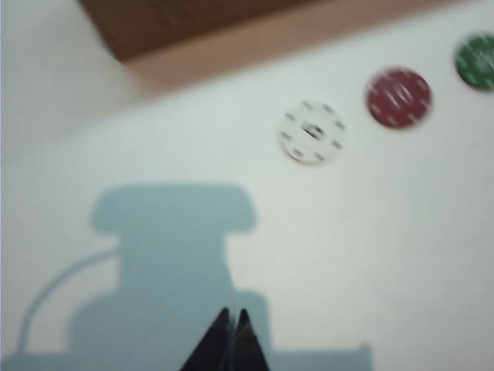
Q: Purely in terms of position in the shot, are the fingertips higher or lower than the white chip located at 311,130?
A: lower
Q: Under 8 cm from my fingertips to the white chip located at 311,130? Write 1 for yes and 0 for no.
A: 0
